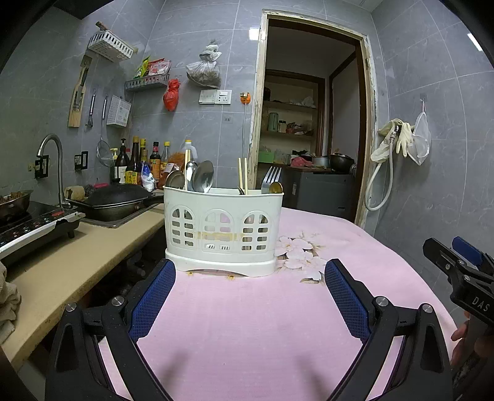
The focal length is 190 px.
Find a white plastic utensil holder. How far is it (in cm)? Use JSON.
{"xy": [222, 229], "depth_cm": 26.3}
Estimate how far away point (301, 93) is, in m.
2.034
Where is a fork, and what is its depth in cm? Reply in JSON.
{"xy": [270, 179], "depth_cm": 31.6}
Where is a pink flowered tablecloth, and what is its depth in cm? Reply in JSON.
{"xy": [252, 324], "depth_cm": 18.4}
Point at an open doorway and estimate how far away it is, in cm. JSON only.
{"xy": [308, 122], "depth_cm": 214.6}
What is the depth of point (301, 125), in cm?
214.8
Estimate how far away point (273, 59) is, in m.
1.799
